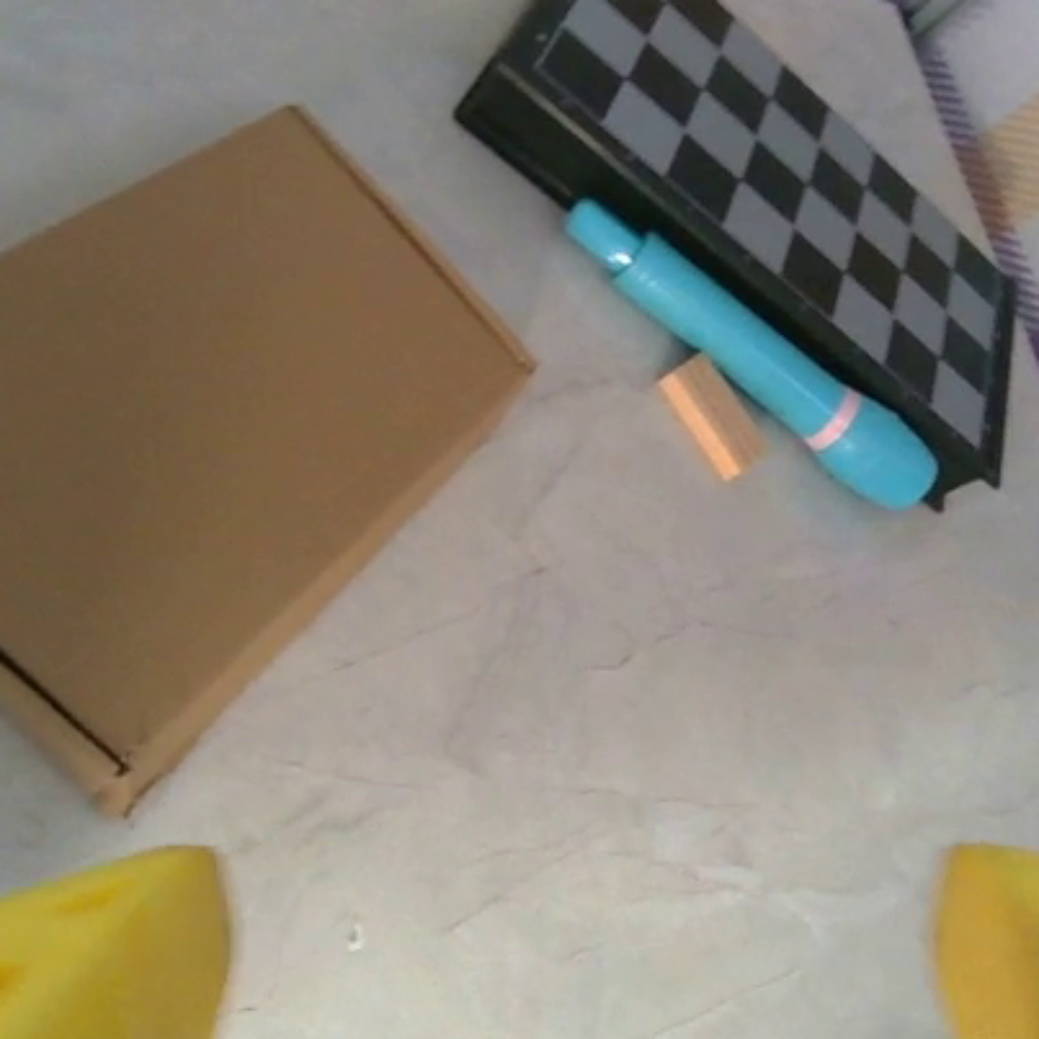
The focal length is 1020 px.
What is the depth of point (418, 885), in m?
0.352
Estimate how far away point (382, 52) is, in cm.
47.7
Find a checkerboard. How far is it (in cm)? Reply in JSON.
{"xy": [751, 168], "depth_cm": 54.2}
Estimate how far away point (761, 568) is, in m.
0.502
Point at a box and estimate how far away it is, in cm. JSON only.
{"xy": [114, 457], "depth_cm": 30.4}
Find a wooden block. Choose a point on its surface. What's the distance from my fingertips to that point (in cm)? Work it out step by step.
Where the fingertips would meet: at (581, 902), depth: about 9.3 cm
Wooden block: at (710, 411), depth: about 49.9 cm
Forward = object depth - fingertip depth = 49.9 - 9.3 = 40.6 cm
Right of the fingertips: about 6.7 cm
Down from the fingertips: about -8.8 cm
Total distance = sqrt(forward^2 + right^2 + down^2) = sqrt(40.6^2 + 6.7^2 + (-8.8)^2) = 42.1 cm
